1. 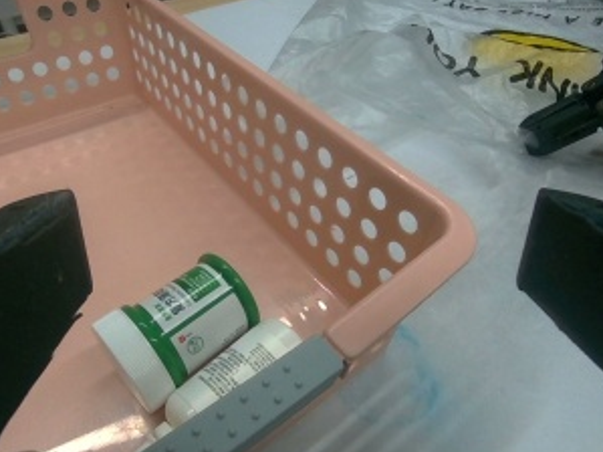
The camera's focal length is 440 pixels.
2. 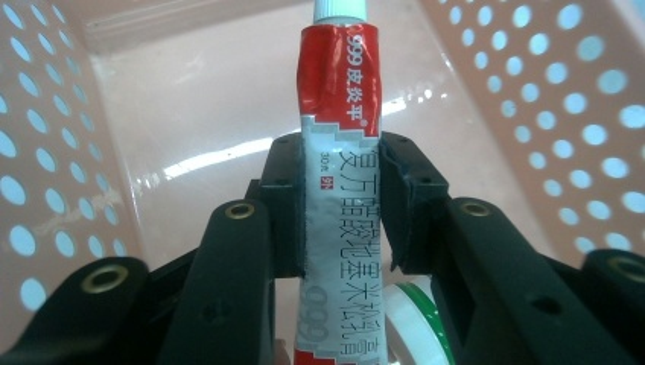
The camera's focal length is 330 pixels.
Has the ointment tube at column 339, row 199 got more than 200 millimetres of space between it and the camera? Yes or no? no
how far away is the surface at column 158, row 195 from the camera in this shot ~163 millimetres
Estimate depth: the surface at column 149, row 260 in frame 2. ~154 millimetres
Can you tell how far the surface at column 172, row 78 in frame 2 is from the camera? ~179 millimetres
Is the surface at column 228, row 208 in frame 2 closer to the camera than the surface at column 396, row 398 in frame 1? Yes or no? yes
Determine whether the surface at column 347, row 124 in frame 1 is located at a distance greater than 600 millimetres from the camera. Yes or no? no
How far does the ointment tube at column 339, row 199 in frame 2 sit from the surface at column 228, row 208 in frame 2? ~33 millimetres
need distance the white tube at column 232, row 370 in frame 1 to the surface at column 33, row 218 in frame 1 ~102 millimetres
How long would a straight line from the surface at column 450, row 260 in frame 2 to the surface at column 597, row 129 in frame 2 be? ~107 millimetres
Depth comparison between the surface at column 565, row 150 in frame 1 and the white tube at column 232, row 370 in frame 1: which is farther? the surface at column 565, row 150 in frame 1
